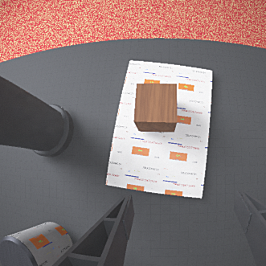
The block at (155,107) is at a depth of 231 millimetres.
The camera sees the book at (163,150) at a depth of 270 millimetres.
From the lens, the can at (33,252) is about 176 millimetres away.
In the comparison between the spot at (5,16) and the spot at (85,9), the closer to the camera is the spot at (85,9).
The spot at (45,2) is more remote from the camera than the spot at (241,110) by 1052 millimetres.
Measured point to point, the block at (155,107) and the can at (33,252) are 238 millimetres apart.
